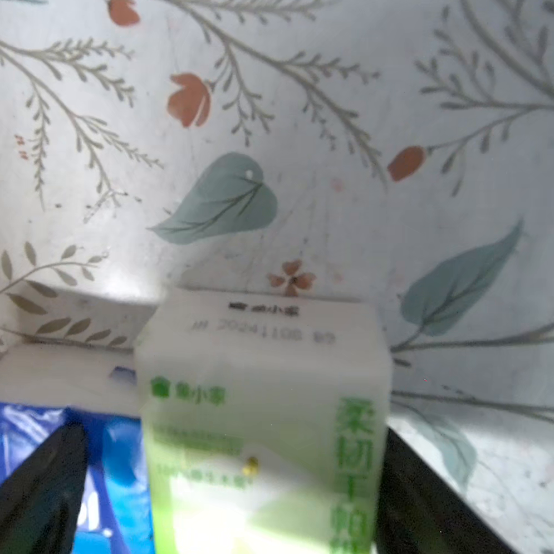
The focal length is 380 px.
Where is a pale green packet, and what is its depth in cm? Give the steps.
Position in the image: (302, 413)
Opposite edges: (144, 431), (385, 431)
Size in the image = 385 − 144 = 241 px
True size ≈ 5.1 cm
Depth = focal length × true size / size in the image = 380 × 5.1 / 241 = 8.0 cm
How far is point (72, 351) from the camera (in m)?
0.115
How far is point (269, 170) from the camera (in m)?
0.093
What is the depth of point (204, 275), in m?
0.103
